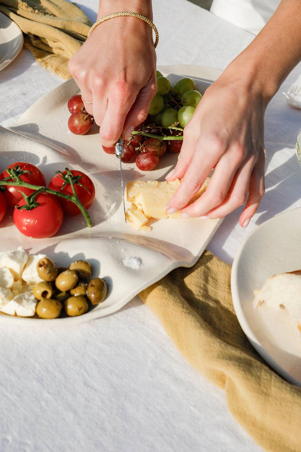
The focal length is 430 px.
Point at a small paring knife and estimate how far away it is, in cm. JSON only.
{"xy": [119, 156], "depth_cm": 49.0}
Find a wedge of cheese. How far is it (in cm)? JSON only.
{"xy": [152, 200], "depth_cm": 45.1}
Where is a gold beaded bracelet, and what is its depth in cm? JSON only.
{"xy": [126, 14], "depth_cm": 48.1}
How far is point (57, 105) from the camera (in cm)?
57.2
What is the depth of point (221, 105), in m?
0.41
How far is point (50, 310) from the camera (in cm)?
37.4
